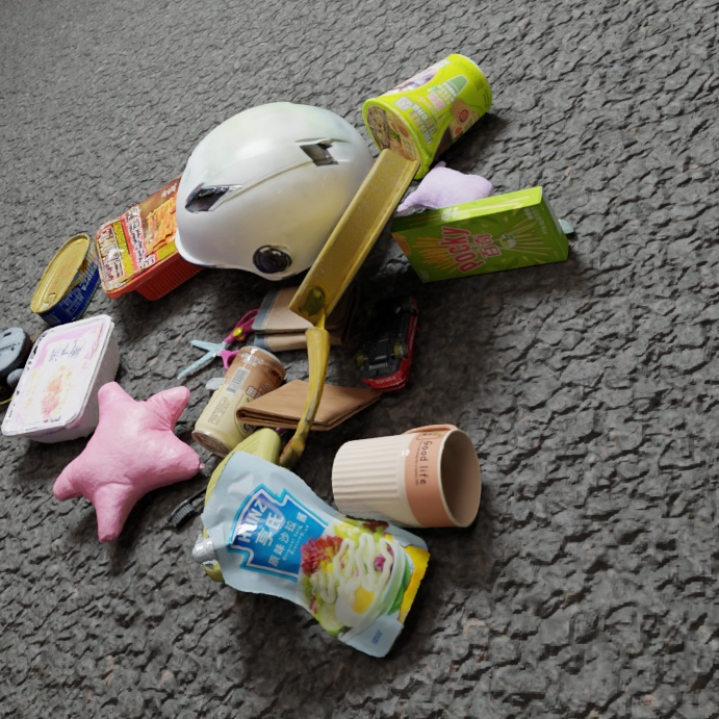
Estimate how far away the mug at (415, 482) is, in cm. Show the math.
Endpoints: (331, 475), (480, 475)
Physical size ≈ 13.2 cm
Apparent size = 480 − 331 = 149 px
Focal length ≈ 950 px
Depth = focal length × physical size / apparent size = 950 × 13.2 / 149 = 84.2 cm
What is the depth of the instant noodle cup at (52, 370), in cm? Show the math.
Endpoints: (95, 315), (44, 443)
Physical size ≈ 17.7 cm
Apparent size = √((95 − 44)² + (443 − 315)²) = 138 px
Depth = focal length × physical size / apparent size = 950 × 17.7 / 138 = 121.8 cm
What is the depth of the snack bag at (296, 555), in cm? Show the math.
Endpoints: (206, 502), (412, 604)
Physical size ≈ 19.5 cm
Apparent size = √((412 − 206)² + (604 − 502)²) = 230 px
Depth = focal length × physical size / apparent size = 950 × 19.5 / 230 = 80.5 cm
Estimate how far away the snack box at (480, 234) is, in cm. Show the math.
Endpoints: (404, 255), (560, 223)
Physical size ≈ 16.1 cm
Apparent size = √((560 − 404)² + (255 − 223)²) = 159 px
Depth = focal length × physical size / apparent size = 950 × 16.1 / 159 = 96.2 cm
